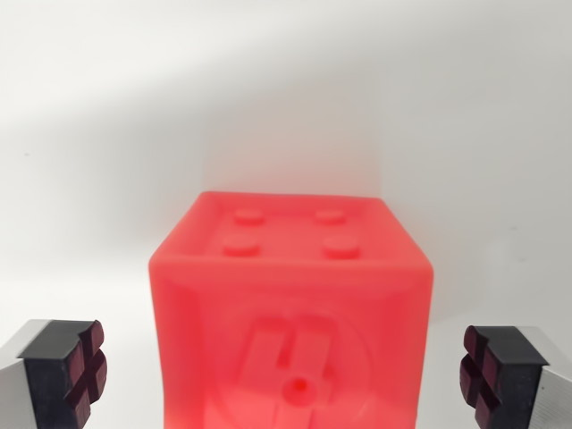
Operator: If you measured from the camera, would the surface at column 36, row 394 or the surface at column 25, row 50 be closer?
Robot: the surface at column 36, row 394
Operator: In this picture, how far from the camera is the surface at column 518, row 107? In centimeters, please.
Robot: 12.6cm
Operator: Find which of the surface at column 210, row 231 and the surface at column 17, row 406 lies farther from the camera.
Robot: the surface at column 210, row 231
Operator: For this image, determine the depth of the surface at column 40, row 332. In centimeters, please.
Robot: 9.6cm
Operator: Guess how far the surface at column 305, row 84 is from the lens. In centimeters, please.
Robot: 12.4cm
